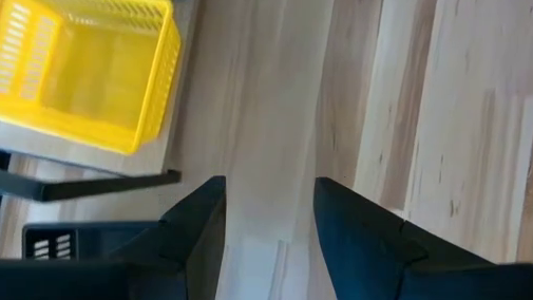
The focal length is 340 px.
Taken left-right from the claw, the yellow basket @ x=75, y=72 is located 0.172 m to the left.
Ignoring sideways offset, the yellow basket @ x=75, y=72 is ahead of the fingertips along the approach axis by 0.226 m.
